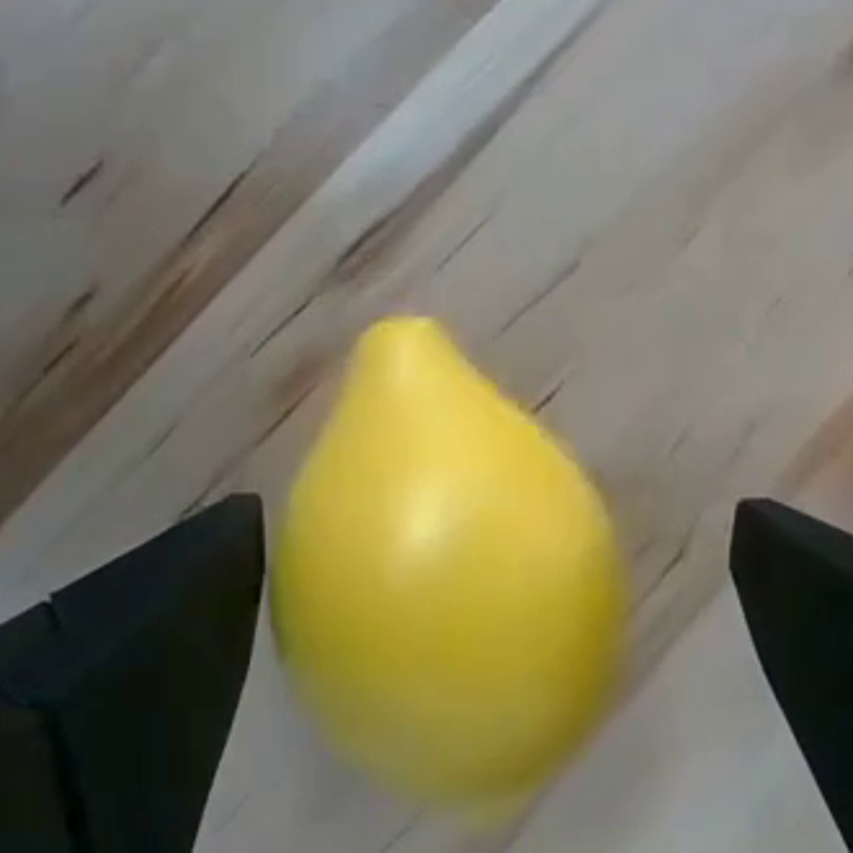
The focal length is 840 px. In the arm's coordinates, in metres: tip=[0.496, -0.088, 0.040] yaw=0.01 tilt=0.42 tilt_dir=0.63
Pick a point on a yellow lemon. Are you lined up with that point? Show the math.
Yellow lemon: at (447, 557)
Spot straight below the gripper: (497, 541)
Gap right in the image ≈ -0.013 m
Gap up in the image ≈ 0.004 m
Image right, in the arm's axes = (cos(yaw), sin(yaw)) = (cos(0.01), sin(0.01)) = (1.000, 0.010)
Image up, in the arm's axes = (-sin(yaw), cos(yaw)) = (-0.010, 1.000)
Move = gap right × image right + gap up × image up = -0.013 × (1.000, 0.010) + 0.004 × (-0.010, 1.000) = (-0.013, 0.004) m
Goal = tip + move = (0.496, -0.088) + (-0.013, 0.004) = (0.483, -0.084) m
Length of the move = √((-0.013)² + 0.004²) = 0.014 m
Lined up (within 0.02 m)? 0.014 < 0.02, so yes
